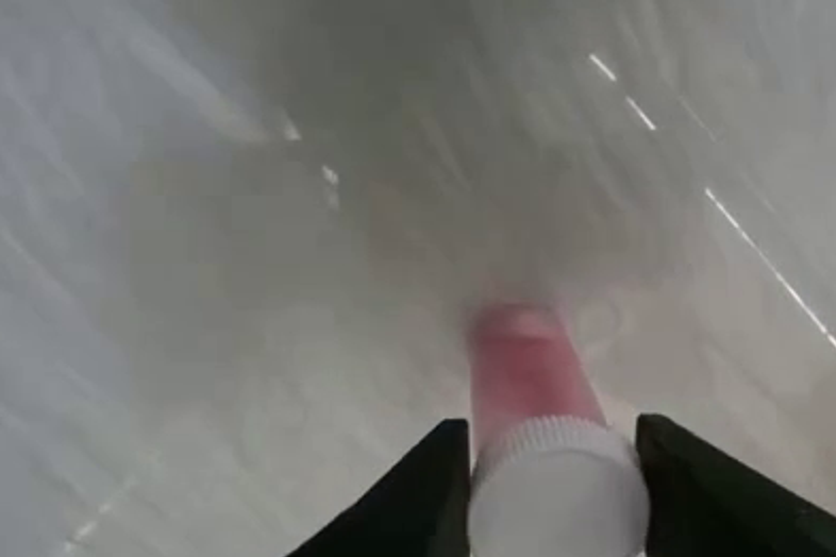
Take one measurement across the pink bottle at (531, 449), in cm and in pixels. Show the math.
Physical size ~ 2.1 cm
Opposite edges: (477, 449), (630, 449)
Size in the image = 630 - 477 = 153 px
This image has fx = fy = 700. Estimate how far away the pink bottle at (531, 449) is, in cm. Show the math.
Depth = focal length * physical size / size in the image = 700 * 2.1 / 153 = 9.6 cm
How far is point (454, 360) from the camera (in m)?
0.155
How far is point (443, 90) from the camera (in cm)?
13.6
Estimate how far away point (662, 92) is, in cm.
13.8
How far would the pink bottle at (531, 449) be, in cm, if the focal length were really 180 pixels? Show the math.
Depth = focal length * physical size / size in the image = 180 * 2.1 / 153 = 2.5 cm
